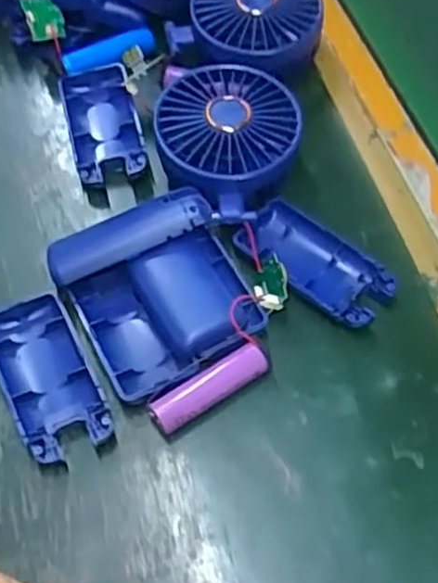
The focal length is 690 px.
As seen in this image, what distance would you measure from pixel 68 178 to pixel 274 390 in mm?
195

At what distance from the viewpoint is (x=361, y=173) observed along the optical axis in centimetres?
45.0

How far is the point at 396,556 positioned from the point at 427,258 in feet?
0.588

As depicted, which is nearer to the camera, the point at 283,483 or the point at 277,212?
the point at 283,483

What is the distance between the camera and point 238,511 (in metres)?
0.340

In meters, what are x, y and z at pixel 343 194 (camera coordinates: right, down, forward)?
(0.080, -0.062, 0.443)

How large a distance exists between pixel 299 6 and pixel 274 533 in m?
0.342

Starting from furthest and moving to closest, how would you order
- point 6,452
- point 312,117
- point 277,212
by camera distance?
point 312,117
point 277,212
point 6,452

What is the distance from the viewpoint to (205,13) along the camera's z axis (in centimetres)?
48.6

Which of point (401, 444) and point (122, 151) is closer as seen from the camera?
point (401, 444)

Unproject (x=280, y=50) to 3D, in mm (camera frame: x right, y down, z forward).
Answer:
(40, -154, 457)

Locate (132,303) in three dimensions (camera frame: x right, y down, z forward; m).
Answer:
(-0.050, 0.007, 0.408)

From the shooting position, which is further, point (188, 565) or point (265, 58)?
point (265, 58)

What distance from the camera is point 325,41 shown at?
1.665ft

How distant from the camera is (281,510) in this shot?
339 millimetres

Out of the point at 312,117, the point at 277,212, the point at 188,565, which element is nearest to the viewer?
the point at 188,565

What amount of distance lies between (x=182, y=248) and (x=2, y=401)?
0.126 m

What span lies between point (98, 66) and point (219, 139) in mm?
121

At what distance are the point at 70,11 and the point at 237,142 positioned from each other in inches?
6.61

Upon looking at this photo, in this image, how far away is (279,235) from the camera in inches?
16.71

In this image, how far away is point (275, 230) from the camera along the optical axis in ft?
1.396

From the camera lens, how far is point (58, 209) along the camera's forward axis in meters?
0.445

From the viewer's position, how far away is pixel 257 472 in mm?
350
